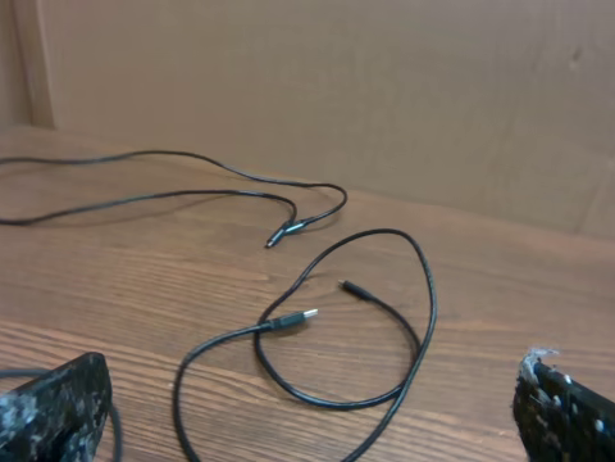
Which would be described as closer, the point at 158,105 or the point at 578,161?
the point at 578,161

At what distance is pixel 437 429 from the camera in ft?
0.926

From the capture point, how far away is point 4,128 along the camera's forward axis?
2.132 ft

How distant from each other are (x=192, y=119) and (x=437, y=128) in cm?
35.4

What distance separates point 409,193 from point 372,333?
1.019ft

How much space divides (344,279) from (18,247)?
31.3cm

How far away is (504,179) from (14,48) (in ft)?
2.467

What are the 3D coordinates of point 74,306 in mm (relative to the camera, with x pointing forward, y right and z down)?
(340, -188, 61)

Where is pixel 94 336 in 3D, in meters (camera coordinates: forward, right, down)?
(0.316, -0.160, 0.080)

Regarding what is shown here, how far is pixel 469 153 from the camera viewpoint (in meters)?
0.574

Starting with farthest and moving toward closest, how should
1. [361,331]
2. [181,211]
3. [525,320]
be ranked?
[181,211], [525,320], [361,331]

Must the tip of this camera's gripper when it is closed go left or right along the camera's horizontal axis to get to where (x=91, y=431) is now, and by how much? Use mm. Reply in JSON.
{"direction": "left", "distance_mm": 48}

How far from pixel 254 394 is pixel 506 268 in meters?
0.339

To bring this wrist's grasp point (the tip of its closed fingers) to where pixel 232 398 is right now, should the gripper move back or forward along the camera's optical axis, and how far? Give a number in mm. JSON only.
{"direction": "forward", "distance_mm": 189}

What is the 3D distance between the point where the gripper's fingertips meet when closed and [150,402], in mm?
221

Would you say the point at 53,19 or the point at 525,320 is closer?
the point at 525,320

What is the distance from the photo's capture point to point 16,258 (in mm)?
385

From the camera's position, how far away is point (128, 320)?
0.334 meters

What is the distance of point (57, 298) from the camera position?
1.136 ft

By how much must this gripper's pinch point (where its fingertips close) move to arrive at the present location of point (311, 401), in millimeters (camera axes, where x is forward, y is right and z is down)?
(192, 2, 83)

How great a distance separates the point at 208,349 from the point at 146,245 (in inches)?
6.23

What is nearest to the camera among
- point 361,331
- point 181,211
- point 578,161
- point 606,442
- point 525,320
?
point 606,442

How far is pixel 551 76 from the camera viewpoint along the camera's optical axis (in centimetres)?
51.4

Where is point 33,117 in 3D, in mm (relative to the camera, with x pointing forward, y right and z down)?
(672, -437, -181)

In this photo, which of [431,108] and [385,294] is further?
[431,108]

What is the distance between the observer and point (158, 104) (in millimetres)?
621

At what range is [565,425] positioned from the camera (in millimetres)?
76
